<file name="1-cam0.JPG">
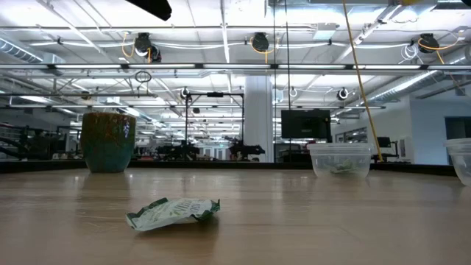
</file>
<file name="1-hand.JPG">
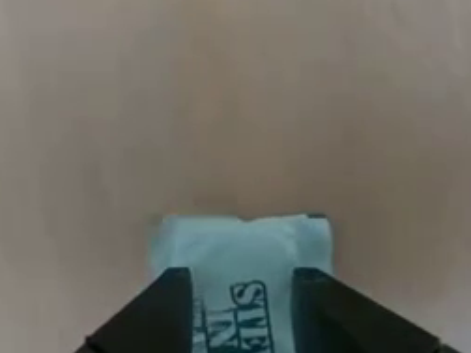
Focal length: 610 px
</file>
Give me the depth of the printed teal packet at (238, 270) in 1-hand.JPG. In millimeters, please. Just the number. 113
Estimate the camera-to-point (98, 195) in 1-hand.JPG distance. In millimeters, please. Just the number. 119
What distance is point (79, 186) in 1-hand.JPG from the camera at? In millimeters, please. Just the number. 118
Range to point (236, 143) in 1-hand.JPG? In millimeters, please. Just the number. 116
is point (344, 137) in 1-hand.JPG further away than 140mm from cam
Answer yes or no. no
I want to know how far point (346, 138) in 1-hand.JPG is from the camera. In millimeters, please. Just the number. 114
